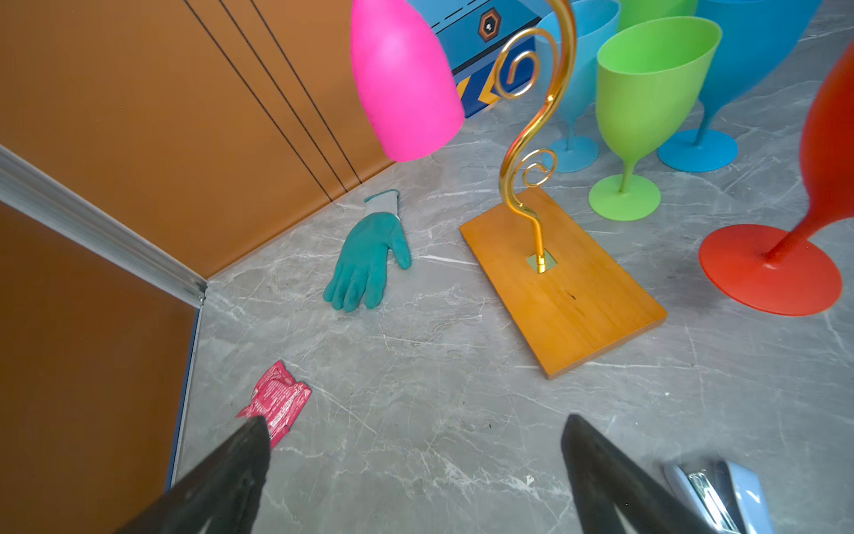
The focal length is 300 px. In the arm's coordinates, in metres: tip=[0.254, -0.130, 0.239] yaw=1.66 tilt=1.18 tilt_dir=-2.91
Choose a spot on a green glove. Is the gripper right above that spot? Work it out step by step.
Green glove: at (375, 236)
Spot straight below the gripper: (501, 492)
Offset right in the picture ≈ -0.134 m
Offset up in the picture ≈ 0.307 m
Picture right, in the arm's axes = (cos(yaw), sin(yaw)) = (cos(1.66), sin(1.66)) = (-0.089, 0.996)
Picture up, in the arm's axes = (-sin(yaw), cos(yaw)) = (-0.996, -0.089)
Move = offset right × picture right + offset up × picture up = -0.134 × (-0.089, 0.996) + 0.307 × (-0.996, -0.089) = (-0.294, -0.161) m
New position = tip + move = (0.254, -0.130) + (-0.294, -0.161) = (-0.040, -0.291) m
Distance to move = √((-0.294)² + (-0.161)²) = 0.335 m
Lined up (within 0.02 m)? 0.335 ≥ 0.02, so no
